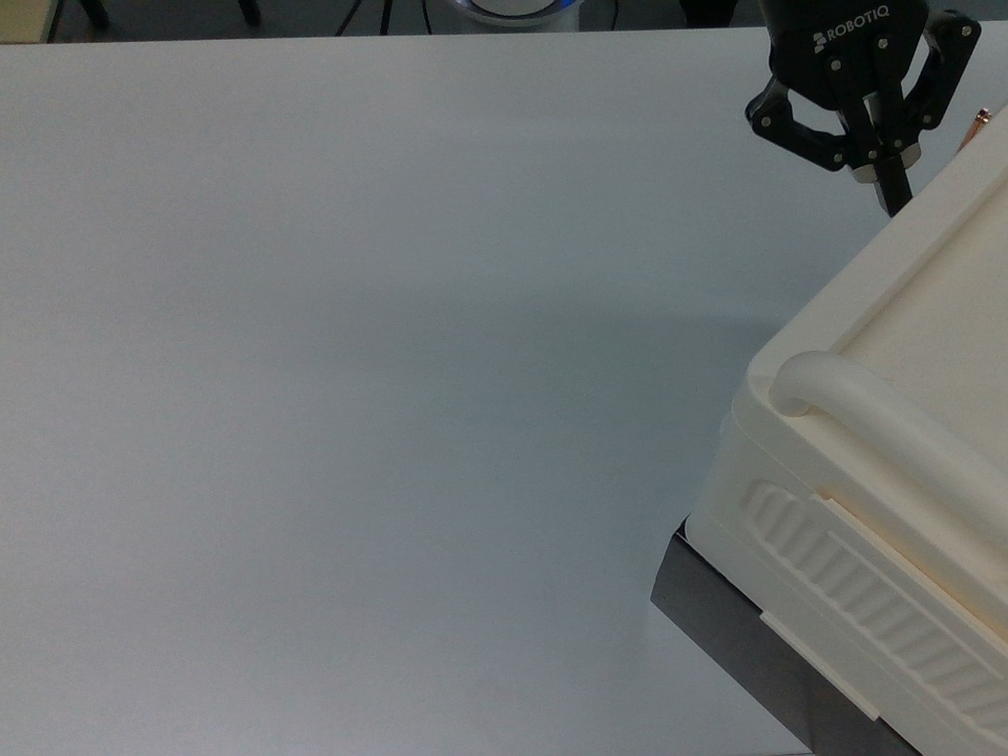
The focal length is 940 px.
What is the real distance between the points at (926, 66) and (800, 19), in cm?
9.3
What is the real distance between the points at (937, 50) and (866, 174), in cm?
7.3
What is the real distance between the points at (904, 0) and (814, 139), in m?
0.08
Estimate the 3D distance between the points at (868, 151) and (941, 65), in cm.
5.6
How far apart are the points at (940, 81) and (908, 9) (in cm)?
4.3
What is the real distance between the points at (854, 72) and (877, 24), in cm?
2.6
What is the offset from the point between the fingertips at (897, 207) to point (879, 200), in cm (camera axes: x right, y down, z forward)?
-1.3, -0.2, -1.0
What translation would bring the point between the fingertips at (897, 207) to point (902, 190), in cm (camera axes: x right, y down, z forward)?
-0.3, -0.6, -1.7
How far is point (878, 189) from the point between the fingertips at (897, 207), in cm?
2.2
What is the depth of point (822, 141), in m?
0.52
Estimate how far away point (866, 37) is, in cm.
48.6
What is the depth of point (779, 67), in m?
0.49
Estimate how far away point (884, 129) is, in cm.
51.6
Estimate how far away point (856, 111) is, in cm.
50.2
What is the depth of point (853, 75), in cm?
49.7
